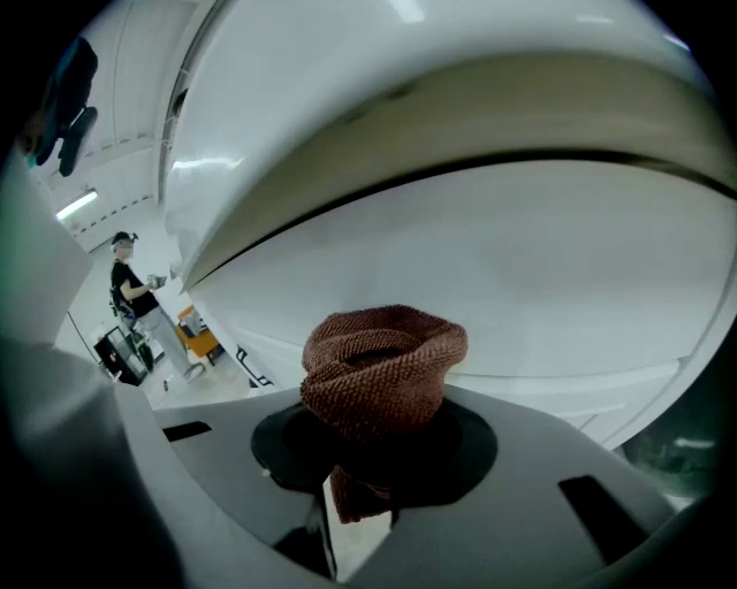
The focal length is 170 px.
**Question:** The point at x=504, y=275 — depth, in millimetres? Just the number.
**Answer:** 49

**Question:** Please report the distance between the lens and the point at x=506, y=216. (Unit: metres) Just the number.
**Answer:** 0.041

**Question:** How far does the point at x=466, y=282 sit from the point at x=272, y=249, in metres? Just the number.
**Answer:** 0.101

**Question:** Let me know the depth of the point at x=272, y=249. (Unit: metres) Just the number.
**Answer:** 0.094

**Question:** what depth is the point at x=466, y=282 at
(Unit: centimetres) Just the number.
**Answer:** 5.7

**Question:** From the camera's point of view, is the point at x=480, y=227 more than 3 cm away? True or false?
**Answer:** true

